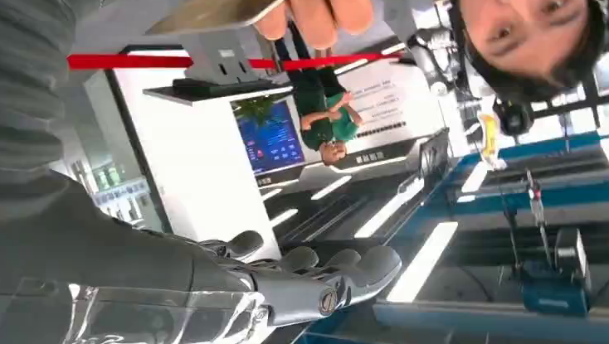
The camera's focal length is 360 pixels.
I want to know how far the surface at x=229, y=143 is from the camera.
Approximately 391.0 centimetres.
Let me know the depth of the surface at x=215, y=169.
Approximately 382.9 centimetres.
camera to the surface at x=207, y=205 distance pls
Approximately 378.8 centimetres.
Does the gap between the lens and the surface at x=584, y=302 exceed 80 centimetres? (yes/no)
Yes.
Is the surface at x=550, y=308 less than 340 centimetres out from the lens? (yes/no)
Yes.
